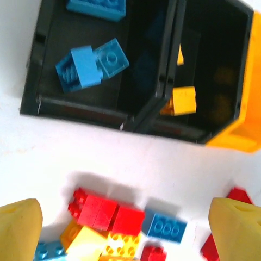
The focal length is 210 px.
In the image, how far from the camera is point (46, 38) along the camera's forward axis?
0.154m

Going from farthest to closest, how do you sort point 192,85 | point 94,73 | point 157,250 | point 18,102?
point 192,85, point 157,250, point 18,102, point 94,73

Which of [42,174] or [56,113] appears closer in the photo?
[56,113]

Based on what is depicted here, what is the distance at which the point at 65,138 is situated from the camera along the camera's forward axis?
241 mm

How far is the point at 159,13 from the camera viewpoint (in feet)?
0.723

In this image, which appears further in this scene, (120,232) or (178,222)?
(178,222)

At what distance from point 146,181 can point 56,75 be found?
18.0cm

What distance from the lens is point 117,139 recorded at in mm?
274

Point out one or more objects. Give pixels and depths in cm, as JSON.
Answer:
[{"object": "black bin", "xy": [208, 71], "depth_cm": 31.0}]

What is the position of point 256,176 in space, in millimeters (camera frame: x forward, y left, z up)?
(430, -247, -91)

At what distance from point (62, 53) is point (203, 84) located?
19.9cm

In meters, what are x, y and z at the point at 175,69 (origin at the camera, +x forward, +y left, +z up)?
(0.214, -0.044, 0.061)

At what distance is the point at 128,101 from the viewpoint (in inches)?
9.65

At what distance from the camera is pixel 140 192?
0.971ft

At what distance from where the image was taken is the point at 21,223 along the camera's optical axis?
7.7 centimetres

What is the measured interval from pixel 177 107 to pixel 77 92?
127mm

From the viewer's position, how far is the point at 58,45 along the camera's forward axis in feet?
0.754

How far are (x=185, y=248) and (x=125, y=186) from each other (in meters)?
0.161
